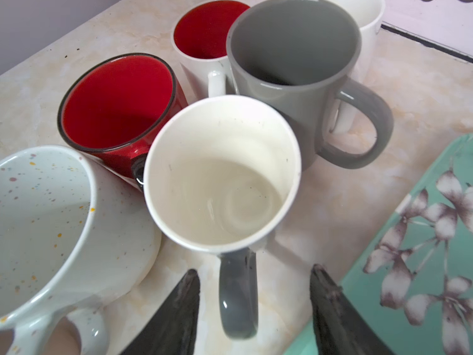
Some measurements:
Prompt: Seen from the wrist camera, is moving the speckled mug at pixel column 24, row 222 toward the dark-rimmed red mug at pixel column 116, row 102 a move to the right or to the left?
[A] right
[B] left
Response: A

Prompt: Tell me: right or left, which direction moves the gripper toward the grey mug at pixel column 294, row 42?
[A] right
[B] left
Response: A

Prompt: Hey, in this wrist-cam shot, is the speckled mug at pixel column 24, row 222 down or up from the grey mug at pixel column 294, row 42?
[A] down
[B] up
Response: A

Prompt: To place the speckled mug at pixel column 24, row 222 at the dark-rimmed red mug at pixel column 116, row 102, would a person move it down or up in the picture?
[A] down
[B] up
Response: B

